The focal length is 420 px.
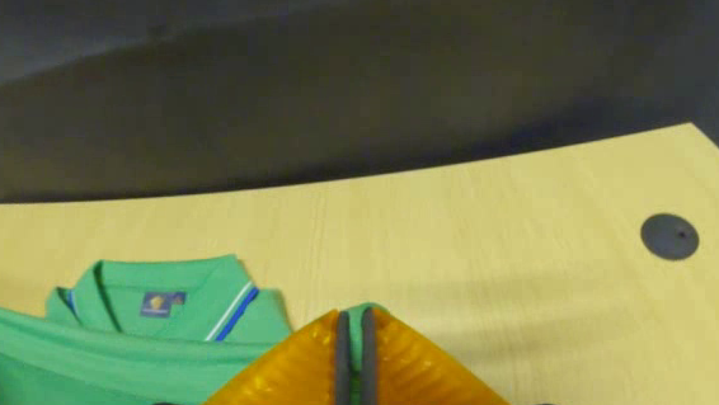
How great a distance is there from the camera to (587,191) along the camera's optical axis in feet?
1.02

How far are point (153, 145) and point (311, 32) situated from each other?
197mm

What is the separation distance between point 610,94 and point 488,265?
21.8 centimetres

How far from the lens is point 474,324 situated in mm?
252

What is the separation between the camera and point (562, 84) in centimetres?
31.0

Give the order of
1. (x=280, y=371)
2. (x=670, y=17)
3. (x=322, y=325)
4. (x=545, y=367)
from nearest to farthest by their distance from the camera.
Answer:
(x=280, y=371), (x=322, y=325), (x=545, y=367), (x=670, y=17)

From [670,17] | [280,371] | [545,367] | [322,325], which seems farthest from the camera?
[670,17]

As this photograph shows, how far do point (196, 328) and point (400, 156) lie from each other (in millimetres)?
239

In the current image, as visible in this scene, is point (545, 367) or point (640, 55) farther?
point (640, 55)

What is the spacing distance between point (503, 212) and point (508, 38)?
0.16 m

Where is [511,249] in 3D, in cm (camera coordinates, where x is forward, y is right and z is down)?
(28.9, 11.2, 4.3)

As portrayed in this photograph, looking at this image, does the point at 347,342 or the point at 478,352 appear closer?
the point at 347,342

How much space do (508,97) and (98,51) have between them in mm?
353

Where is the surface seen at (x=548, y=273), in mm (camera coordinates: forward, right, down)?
(267, 133, 62)

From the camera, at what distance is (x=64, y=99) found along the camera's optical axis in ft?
0.98

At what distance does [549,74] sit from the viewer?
30.1 cm

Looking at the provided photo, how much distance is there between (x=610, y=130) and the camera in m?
0.35

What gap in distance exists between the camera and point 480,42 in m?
0.28

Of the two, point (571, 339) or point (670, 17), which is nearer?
point (571, 339)

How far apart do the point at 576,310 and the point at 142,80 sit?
384 mm

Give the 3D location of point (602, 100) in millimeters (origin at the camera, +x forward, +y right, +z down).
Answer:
(325, 231, -98)

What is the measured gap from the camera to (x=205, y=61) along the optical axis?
11.08 inches

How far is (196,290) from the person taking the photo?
11.75 inches
